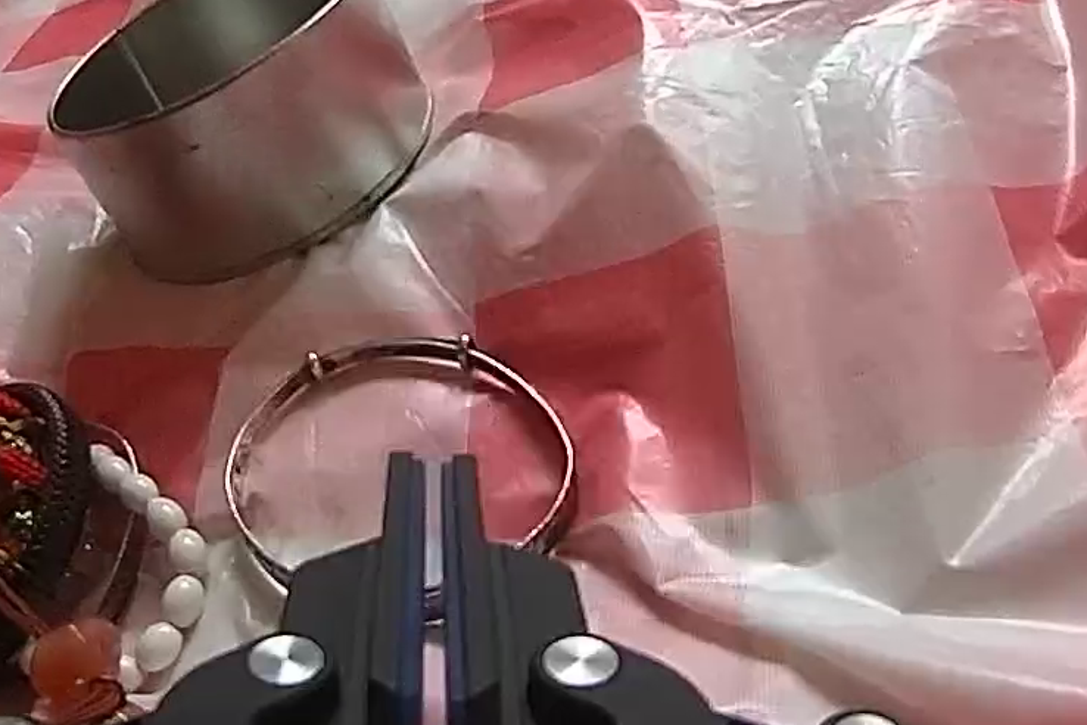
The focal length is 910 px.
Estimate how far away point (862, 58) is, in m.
0.183
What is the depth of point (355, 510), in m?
0.167
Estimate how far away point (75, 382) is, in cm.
21.9
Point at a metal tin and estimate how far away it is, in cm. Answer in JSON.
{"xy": [252, 109], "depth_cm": 20.4}
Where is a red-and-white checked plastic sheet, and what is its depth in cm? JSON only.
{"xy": [1021, 96], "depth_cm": 15.8}
